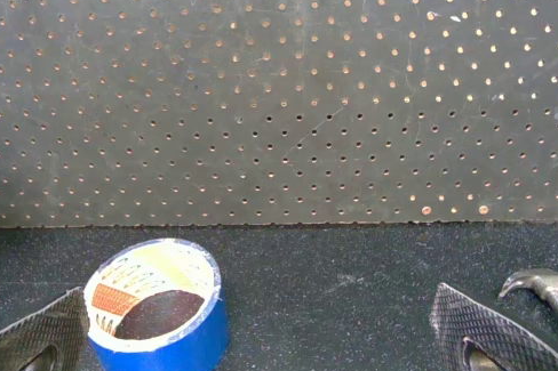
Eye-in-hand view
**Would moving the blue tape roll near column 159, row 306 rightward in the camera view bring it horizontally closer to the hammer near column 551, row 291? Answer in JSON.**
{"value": "yes"}

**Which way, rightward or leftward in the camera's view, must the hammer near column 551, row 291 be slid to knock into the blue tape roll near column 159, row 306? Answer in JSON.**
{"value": "leftward"}

